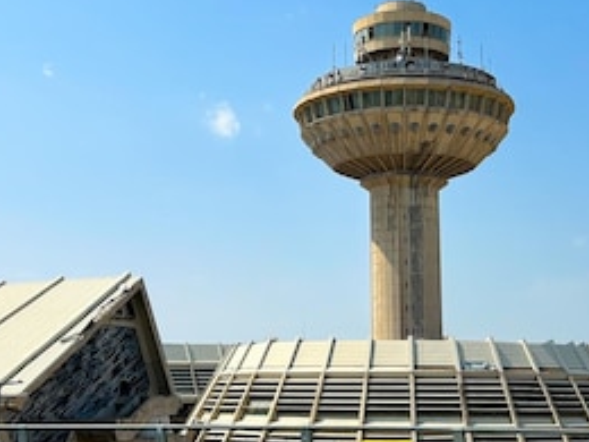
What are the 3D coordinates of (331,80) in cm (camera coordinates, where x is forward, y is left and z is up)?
(7471, -292, 1087)

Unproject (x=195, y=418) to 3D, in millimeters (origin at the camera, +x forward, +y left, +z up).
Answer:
(46961, 4674, -9380)

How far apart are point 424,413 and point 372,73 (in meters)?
35.1

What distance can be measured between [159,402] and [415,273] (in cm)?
2117

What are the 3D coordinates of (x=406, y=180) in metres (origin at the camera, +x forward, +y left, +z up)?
(72.51, -8.42, 3.07)

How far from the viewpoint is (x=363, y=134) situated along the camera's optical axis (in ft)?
236

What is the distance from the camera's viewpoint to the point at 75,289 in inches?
2315

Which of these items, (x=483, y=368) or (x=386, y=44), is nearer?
(x=483, y=368)

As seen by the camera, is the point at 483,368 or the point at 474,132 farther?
the point at 474,132

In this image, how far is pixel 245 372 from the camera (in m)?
47.5

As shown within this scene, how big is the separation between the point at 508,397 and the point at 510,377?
1.86m

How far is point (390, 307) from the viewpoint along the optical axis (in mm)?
68205

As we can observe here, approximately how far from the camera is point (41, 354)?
155ft

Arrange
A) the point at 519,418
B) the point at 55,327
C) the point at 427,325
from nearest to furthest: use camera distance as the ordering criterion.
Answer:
the point at 519,418
the point at 55,327
the point at 427,325

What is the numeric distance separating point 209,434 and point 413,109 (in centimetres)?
3401

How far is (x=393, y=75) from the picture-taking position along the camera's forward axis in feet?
233

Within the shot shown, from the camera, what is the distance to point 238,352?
4975 cm

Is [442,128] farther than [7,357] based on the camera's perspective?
Yes

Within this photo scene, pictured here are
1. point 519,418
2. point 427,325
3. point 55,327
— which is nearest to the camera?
point 519,418

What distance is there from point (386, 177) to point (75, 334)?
3066 cm

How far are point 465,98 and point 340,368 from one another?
32706 mm

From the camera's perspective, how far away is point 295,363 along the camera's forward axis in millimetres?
46779

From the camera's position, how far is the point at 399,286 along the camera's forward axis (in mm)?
68572
